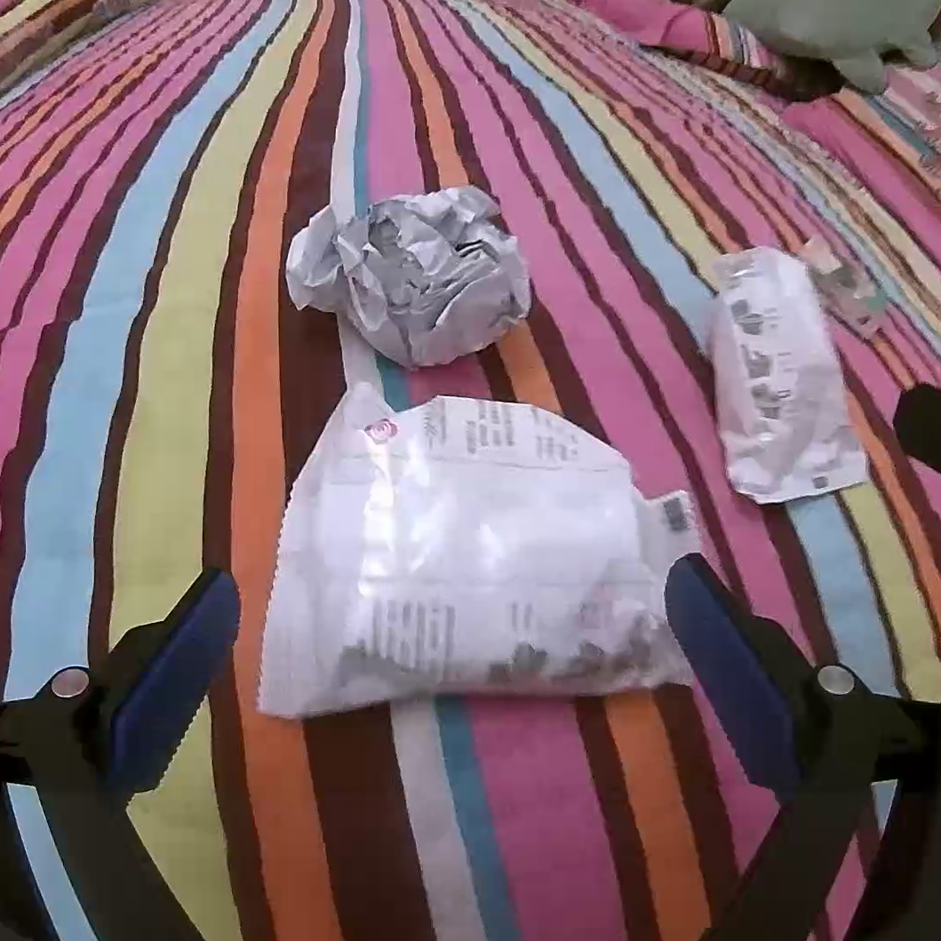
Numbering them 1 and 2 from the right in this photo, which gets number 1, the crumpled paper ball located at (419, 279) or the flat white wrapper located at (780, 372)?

the flat white wrapper

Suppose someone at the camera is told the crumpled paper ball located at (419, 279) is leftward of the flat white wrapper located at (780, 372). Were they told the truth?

yes

